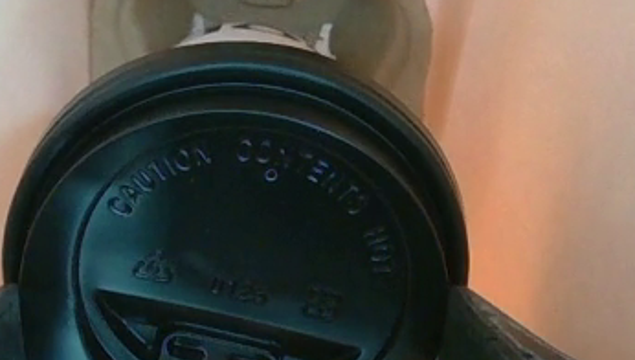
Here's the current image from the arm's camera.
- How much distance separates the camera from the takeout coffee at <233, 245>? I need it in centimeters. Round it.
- 13 centimeters
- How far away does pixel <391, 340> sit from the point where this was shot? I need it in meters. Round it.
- 0.14 meters
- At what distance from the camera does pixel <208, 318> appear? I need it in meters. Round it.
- 0.14 meters
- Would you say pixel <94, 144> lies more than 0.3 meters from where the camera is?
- no
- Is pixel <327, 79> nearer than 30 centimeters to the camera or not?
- yes
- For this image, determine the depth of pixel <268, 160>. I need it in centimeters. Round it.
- 12 centimeters
